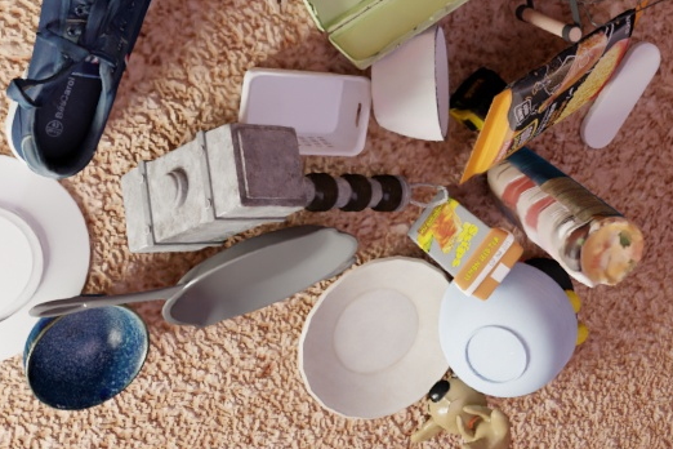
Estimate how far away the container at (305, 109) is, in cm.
114.8
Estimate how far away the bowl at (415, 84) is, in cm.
116.6
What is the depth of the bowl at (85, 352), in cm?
110.0
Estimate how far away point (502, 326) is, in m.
1.20
